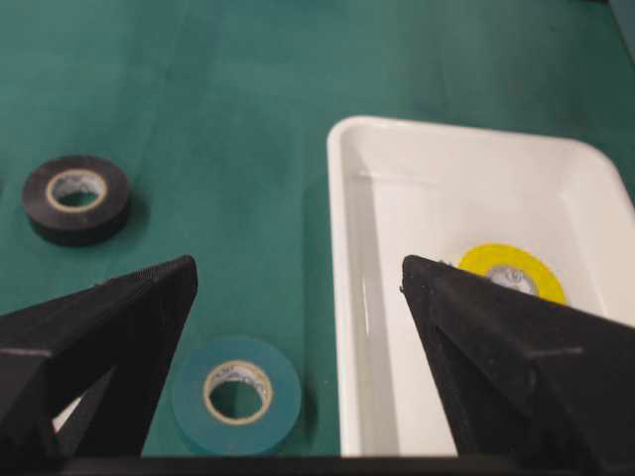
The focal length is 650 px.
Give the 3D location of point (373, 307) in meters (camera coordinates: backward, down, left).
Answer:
(-0.412, 0.039, -0.039)

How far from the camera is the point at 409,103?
553 millimetres

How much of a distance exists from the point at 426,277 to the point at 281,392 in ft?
0.756

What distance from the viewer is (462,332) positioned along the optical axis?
4.50 inches

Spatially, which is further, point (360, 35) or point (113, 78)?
point (360, 35)

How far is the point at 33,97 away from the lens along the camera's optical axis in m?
0.478

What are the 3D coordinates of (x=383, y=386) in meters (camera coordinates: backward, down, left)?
(-0.380, 0.082, -0.041)

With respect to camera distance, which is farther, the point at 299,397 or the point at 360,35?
the point at 360,35

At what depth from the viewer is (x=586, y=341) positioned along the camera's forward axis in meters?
0.091

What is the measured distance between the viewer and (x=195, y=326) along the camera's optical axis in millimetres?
384

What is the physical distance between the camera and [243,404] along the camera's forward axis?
0.360 m

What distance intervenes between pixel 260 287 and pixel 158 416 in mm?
104

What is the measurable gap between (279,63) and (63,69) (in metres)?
0.176

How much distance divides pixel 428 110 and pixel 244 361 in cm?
29.8

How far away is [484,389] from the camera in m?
0.123

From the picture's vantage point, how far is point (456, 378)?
0.125 metres

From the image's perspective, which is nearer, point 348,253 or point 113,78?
point 348,253

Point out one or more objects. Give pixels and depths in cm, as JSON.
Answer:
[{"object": "teal roll", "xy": [235, 393], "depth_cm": 36.3}, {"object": "white case", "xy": [347, 297], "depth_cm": 36.8}, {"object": "black roll", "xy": [76, 197], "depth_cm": 42.7}, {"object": "yellow tape roll", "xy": [512, 272], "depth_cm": 42.8}]
